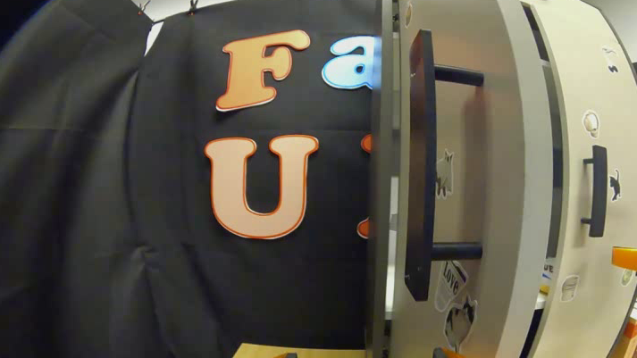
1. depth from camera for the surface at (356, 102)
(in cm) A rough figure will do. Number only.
76
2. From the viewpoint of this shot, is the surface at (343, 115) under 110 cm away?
Yes.
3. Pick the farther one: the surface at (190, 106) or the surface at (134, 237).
surface at (190, 106)
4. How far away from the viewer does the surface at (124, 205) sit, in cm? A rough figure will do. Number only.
66
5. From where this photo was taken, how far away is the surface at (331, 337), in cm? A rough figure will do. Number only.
73
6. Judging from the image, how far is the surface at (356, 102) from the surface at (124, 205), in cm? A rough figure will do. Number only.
71
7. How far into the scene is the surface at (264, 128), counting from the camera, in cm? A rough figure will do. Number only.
77
